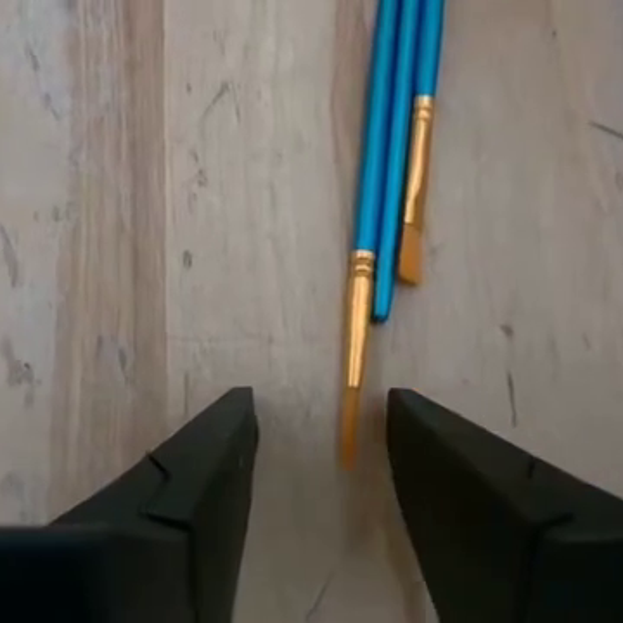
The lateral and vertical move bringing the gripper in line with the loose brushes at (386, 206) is 1.3 centimetres to the right and 3.8 centimetres up.
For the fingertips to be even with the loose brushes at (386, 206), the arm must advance 1.0 centimetres.
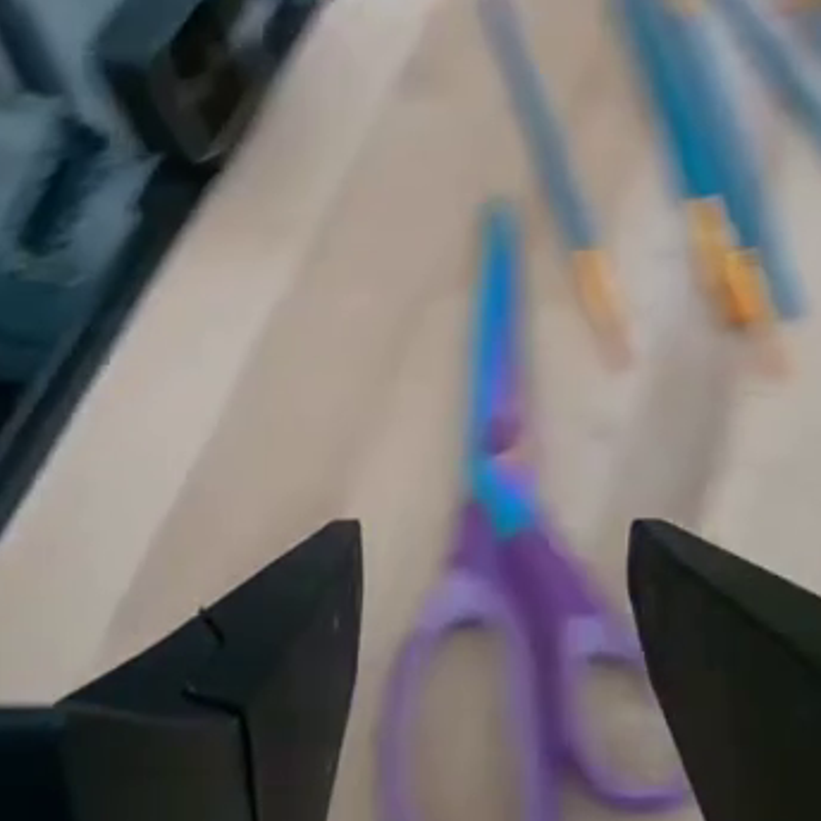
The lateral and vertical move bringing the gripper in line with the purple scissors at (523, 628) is 1.5 centimetres to the right and 5.8 centimetres down.
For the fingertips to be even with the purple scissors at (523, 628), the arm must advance 6.2 centimetres.
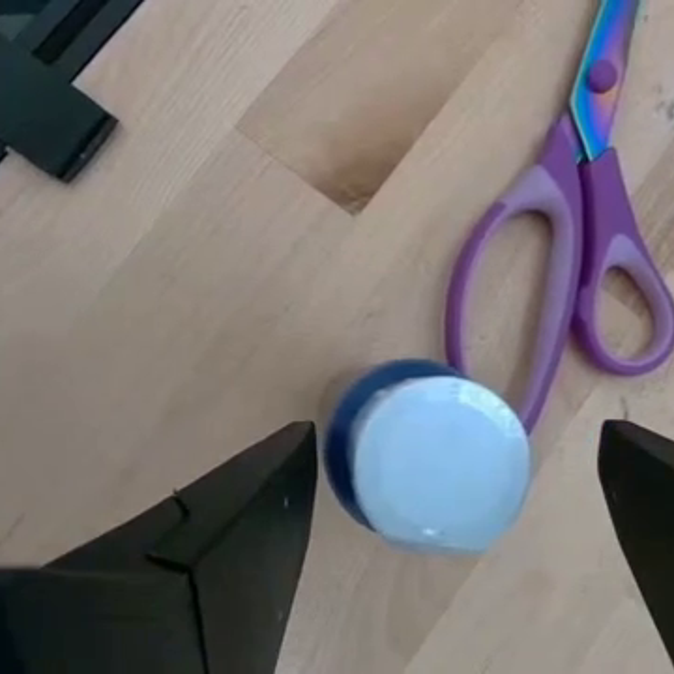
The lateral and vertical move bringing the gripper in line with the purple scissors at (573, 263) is 4.5 centimetres to the right and 1.2 centimetres up.
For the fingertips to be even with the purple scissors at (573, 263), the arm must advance 9.1 centimetres.
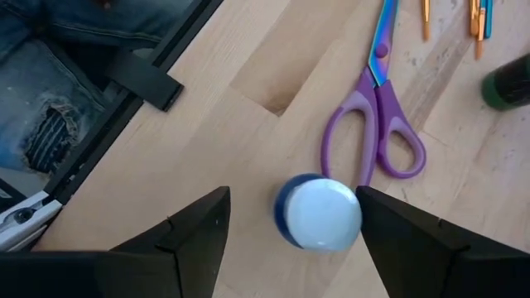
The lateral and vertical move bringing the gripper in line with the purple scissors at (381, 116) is 7.4 centimetres to the right and 1.1 centimetres up.
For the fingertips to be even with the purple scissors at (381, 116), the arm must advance 9.8 centimetres.
